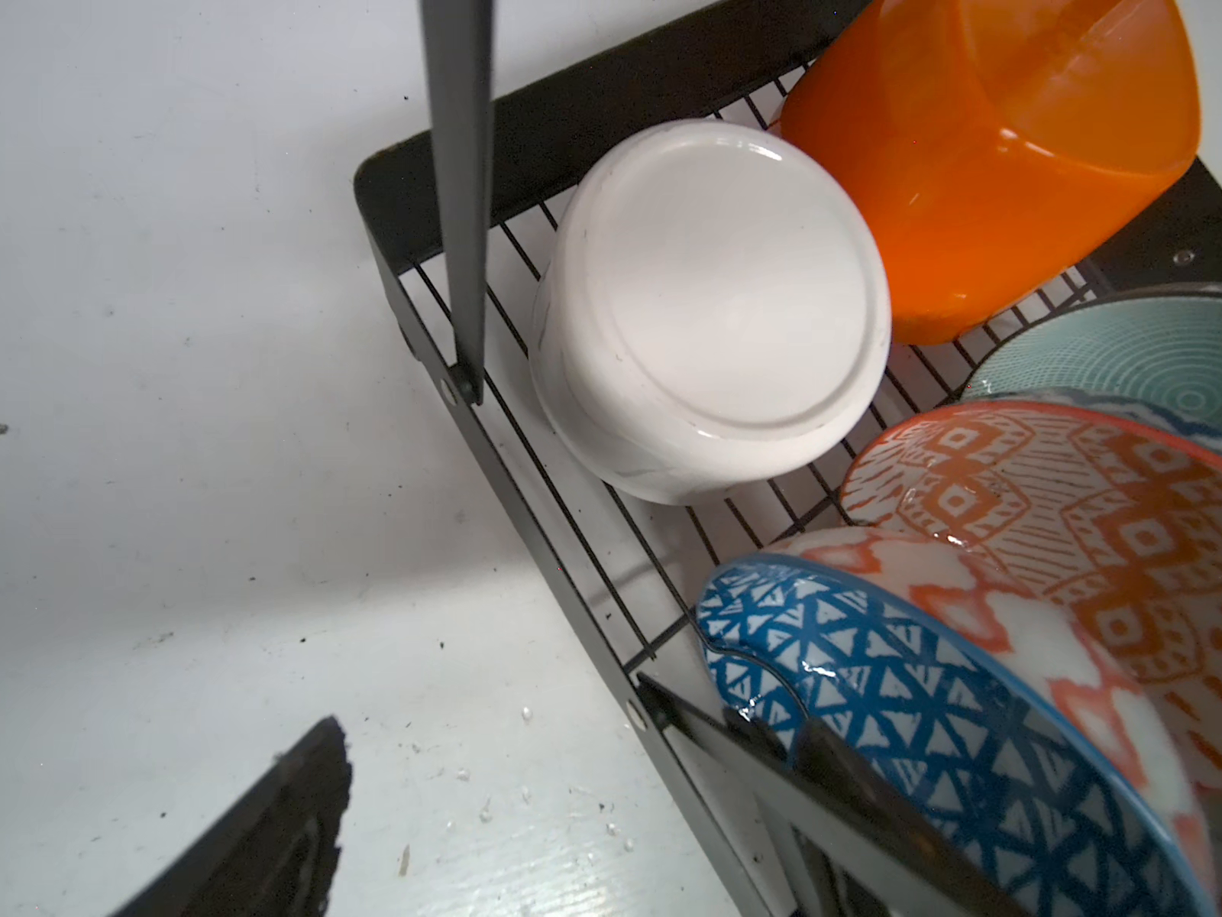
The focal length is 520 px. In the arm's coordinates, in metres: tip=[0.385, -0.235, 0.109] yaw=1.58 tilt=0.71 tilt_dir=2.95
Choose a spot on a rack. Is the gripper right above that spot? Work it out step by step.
Rack: at (625, 558)
Where the gripper would land: (513, 662)
Offset right in the picture: about 0.042 m
Offset up in the picture: about 0.034 m
Picture right, in the arm's axes = (cos(yaw), sin(yaw)) = (cos(1.58), sin(1.58)) = (-0.009, 1.000)
Picture up, in the arm's axes = (-sin(yaw), cos(yaw)) = (-1.000, -0.009)
Move = offset right * picture right + offset up * picture up = 0.042 * (-0.009, 1.000) + 0.034 * (-1.000, -0.009) = (-0.034, 0.042) m
New position = tip + move = (0.385, -0.235) + (-0.034, 0.042) = (0.351, -0.193) m
Length of the move = sqrt((-0.034)^2 + 0.042^2) = 0.054 m
Lined up (within 0.02 m)? 0.054 >= 0.02, so no
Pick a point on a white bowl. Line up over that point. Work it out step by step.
White bowl: at (712, 313)
Where the gripper would land: (513, 662)
Offset right in the picture: about 0.045 m
Offset up in the picture: about 0.092 m
Picture right, in the arm's axes = (cos(yaw), sin(yaw)) = (cos(1.58), sin(1.58)) = (-0.009, 1.000)
Picture up, in the arm's axes = (-sin(yaw), cos(yaw)) = (-1.000, -0.009)
Move = offset right * picture right + offset up * picture up = 0.045 * (-0.009, 1.000) + 0.092 * (-1.000, -0.009) = (-0.092, 0.044) m
New position = tip + move = (0.385, -0.235) + (-0.092, 0.044) = (0.293, -0.191) m
Length of the move = sqrt((-0.092)^2 + 0.044^2) = 0.102 m
Lined up already (within 0.02 m)? 0.102 >= 0.02, so no
